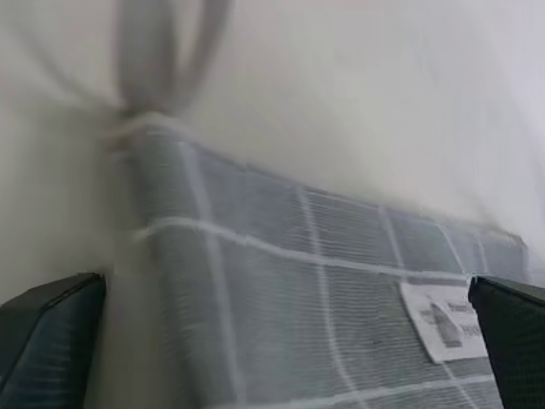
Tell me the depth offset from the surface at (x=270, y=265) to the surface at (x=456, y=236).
0.084 m
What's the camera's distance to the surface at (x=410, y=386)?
0.130 m
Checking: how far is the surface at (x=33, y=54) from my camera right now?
0.107 m
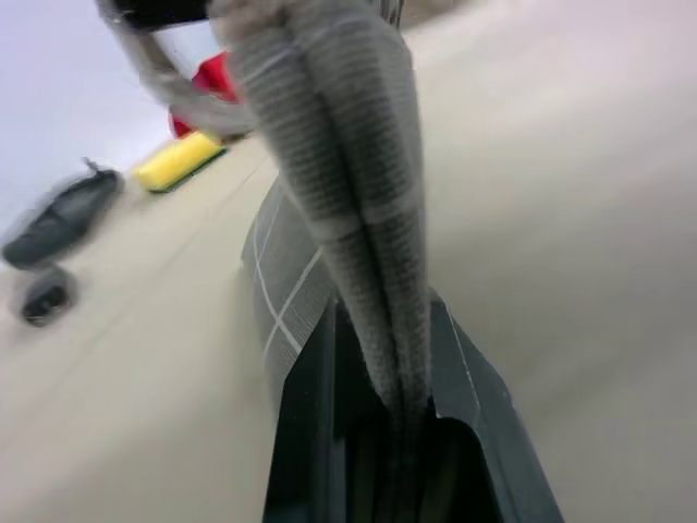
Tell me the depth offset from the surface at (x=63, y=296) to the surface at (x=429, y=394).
-0.273 m
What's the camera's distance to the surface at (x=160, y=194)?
0.503 m
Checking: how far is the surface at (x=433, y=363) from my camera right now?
0.065 m
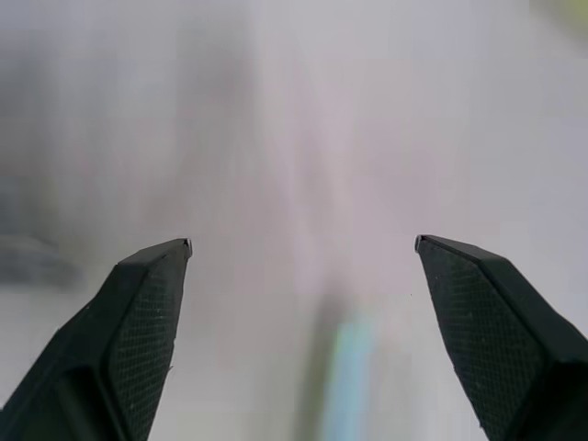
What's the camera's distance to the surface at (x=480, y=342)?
0.071 m
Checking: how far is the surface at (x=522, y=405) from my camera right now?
0.060 m
